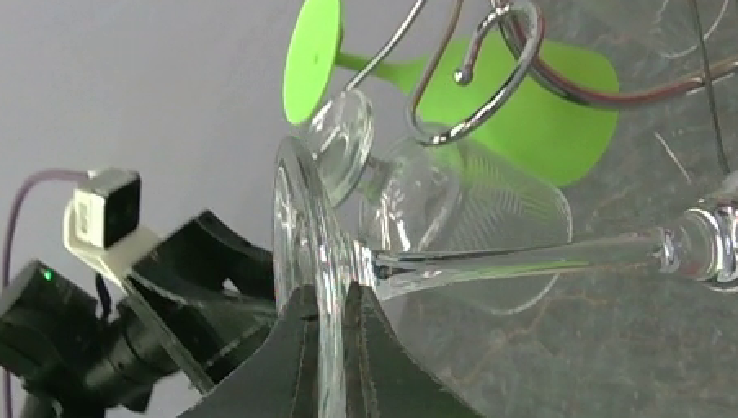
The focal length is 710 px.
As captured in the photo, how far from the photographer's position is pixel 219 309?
1.387 ft

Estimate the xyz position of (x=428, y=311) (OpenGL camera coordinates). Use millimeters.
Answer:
(72, -124, -857)

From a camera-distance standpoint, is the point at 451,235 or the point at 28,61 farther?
the point at 28,61

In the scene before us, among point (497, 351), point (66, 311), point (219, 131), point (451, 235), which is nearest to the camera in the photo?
point (451, 235)

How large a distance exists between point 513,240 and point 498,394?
1.383 ft

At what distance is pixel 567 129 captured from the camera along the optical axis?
1.278 ft

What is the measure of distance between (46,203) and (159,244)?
423mm

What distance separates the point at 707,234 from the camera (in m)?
0.184

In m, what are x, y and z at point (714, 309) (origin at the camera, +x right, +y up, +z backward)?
(0.242, -0.071, -0.502)

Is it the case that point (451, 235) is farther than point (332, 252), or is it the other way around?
point (451, 235)

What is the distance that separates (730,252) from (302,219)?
0.110m

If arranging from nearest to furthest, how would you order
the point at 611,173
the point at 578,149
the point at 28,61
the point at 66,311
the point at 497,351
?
1. the point at 578,149
2. the point at 66,311
3. the point at 611,173
4. the point at 497,351
5. the point at 28,61

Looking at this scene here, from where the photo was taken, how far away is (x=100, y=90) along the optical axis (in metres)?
0.828

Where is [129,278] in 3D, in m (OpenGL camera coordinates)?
(-0.144, -0.042, -0.419)

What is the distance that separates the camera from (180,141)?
866 millimetres

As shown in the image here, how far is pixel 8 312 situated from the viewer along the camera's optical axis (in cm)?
45.6

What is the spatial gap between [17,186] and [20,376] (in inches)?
15.30

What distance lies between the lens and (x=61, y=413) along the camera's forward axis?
0.493m

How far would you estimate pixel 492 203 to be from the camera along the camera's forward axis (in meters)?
0.293

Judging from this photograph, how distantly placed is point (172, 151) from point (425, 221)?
641mm

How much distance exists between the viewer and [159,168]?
859 mm

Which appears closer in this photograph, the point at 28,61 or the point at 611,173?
the point at 611,173

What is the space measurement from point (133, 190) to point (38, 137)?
1.405 feet
